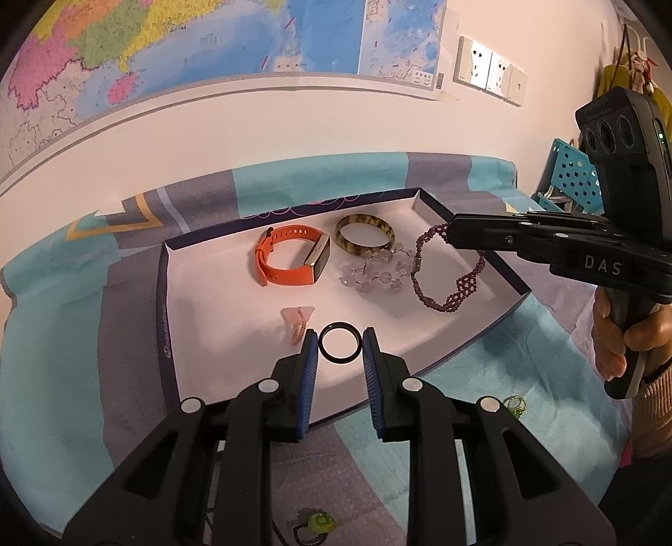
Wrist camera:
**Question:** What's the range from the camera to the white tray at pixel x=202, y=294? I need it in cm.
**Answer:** about 19.6 cm

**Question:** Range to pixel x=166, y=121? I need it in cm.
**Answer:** about 19.6 cm

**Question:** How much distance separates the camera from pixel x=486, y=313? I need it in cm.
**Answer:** about 21.2 cm

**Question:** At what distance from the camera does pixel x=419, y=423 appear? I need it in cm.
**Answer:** about 6.2 cm

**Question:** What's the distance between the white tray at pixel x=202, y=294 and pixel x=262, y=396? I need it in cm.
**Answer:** about 15.5 cm

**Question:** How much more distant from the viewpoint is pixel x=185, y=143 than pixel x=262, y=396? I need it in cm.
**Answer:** about 15.4 cm

